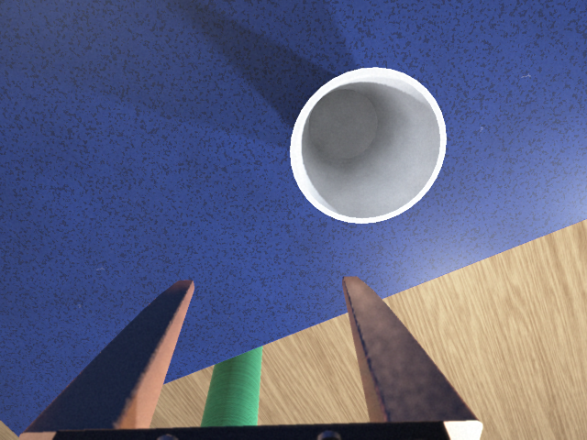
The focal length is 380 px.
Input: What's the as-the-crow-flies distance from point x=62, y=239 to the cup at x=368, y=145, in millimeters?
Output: 255
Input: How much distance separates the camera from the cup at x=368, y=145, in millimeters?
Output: 281
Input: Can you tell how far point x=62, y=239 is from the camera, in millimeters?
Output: 308
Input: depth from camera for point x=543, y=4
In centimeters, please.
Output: 25.2
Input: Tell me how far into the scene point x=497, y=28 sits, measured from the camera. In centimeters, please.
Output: 25.7
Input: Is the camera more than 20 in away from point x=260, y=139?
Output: No
